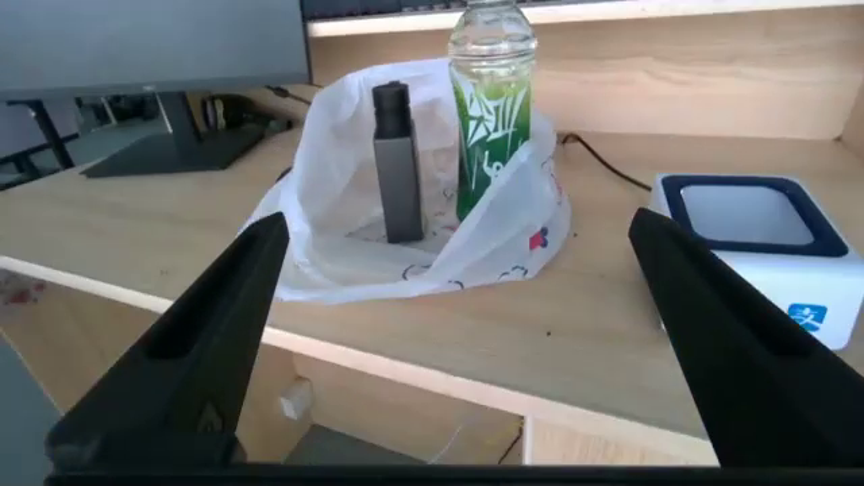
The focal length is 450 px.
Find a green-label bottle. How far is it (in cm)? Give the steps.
Pixel: (493, 115)
Edge pixels: (458, 110), (531, 110)
Size in the image = 531 - 458 = 73 px
Real size ≈ 5.6 cm
Distance = focal length · real size / size in the image = 450 · 5.6 / 73 = 34.5 cm
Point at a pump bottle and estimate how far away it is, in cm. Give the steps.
Pixel: (393, 170)
Edge pixels: (386, 83), (407, 241)
Size in the image = √((407 - 386)² + (241 - 83)²) = 159 px
Real size ≈ 14.7 cm
Distance = focal length · real size / size in the image = 450 · 14.7 / 159 = 41.6 cm
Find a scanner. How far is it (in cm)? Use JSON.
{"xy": [749, 250], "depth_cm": 28.1}
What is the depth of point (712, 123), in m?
0.623
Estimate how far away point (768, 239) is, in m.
0.294
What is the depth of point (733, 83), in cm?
58.9
